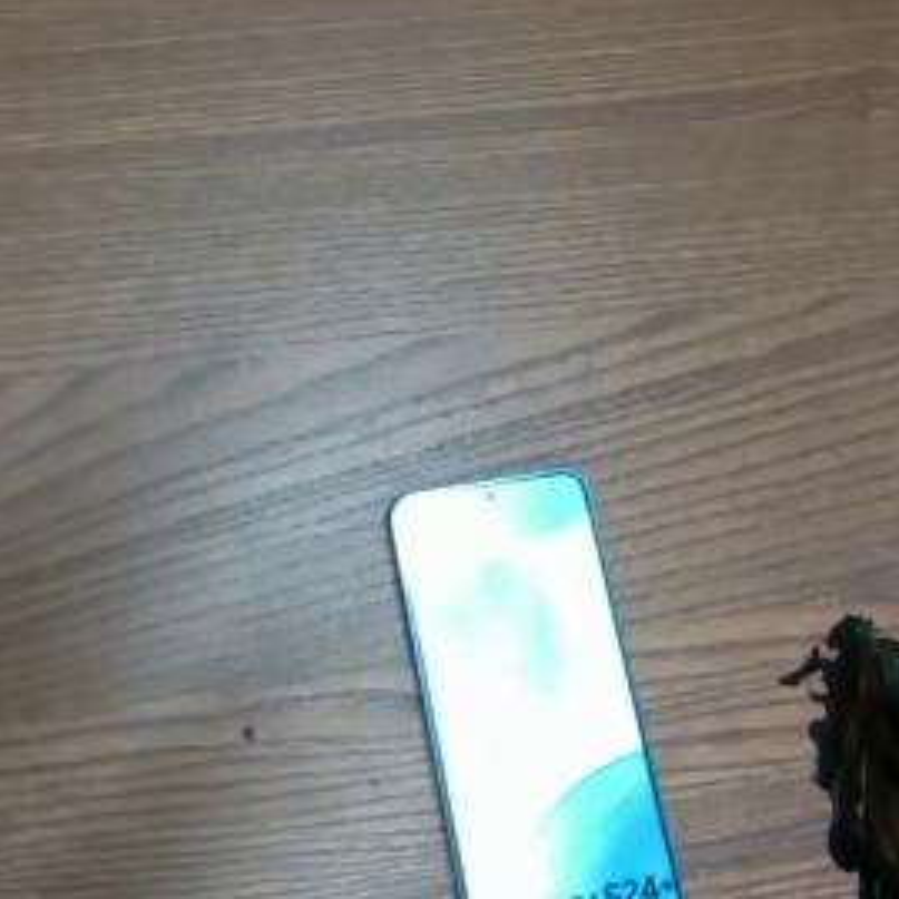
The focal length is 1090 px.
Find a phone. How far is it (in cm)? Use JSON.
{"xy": [533, 680], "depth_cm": 38.2}
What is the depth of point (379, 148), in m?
0.443
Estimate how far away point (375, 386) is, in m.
0.414
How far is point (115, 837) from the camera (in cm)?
35.9
